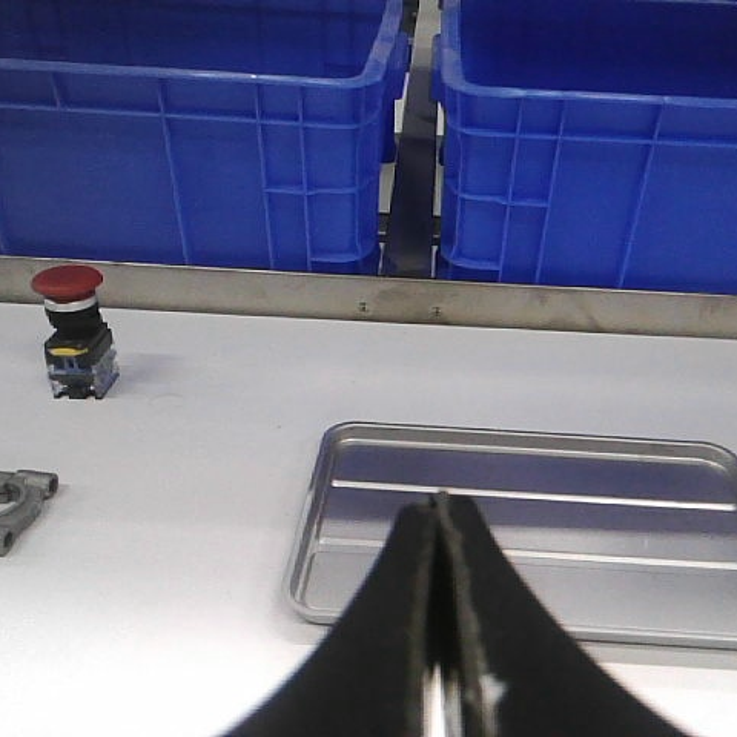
How far are the gripper fingertips from the grey tray at (648, 541)? Measure in millimetres. No need to be exact.
289 millimetres
